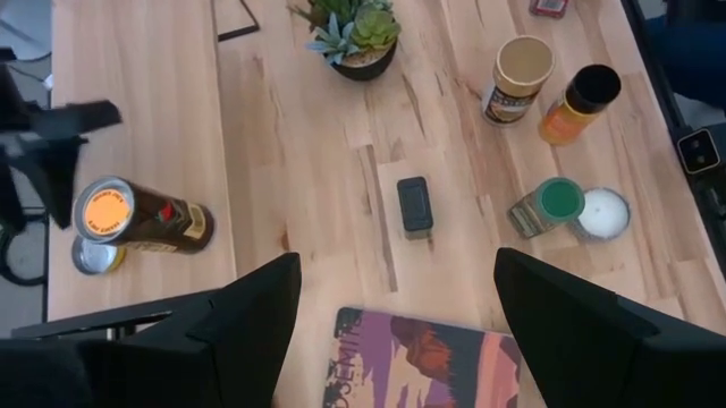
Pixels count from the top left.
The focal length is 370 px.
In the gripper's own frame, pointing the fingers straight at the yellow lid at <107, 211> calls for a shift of 18.8 cm to the left and 3.2 cm down.
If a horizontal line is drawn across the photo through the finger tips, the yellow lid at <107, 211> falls above it.
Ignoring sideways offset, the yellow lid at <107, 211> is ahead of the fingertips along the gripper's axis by 13.7 cm.
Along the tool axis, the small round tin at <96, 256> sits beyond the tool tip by 21.2 cm.
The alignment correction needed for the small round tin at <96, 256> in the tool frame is 26.7 cm to the left and 10.6 cm down.
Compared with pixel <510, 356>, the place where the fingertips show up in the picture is higher.
